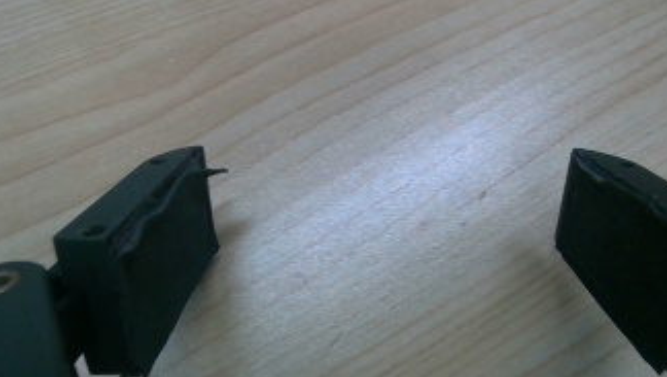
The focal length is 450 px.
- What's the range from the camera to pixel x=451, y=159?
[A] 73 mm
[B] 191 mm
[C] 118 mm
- [C] 118 mm
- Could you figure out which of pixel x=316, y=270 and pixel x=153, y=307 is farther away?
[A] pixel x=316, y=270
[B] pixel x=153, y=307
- [A] pixel x=316, y=270
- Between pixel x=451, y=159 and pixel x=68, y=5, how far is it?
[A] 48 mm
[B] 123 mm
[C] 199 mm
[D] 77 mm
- [B] 123 mm
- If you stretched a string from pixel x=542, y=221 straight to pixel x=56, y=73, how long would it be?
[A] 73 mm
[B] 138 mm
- [B] 138 mm
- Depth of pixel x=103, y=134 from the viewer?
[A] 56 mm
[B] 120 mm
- [B] 120 mm
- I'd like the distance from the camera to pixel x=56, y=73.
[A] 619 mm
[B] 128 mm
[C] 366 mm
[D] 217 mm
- [B] 128 mm
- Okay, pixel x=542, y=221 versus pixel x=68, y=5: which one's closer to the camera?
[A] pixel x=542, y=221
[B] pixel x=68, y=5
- [A] pixel x=542, y=221
